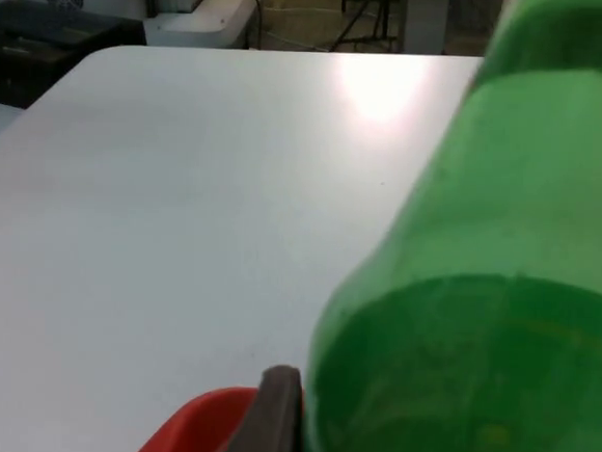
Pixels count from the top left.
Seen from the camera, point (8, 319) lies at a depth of 319 mm.
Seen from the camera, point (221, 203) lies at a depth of 402 mm.
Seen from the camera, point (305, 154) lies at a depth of 452 mm.
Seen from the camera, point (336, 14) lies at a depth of 3072 mm.
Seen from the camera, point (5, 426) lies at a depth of 264 mm.
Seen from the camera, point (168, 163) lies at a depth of 446 mm.
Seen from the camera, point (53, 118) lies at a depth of 510 mm.
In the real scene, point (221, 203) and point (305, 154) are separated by 82 mm, point to point.
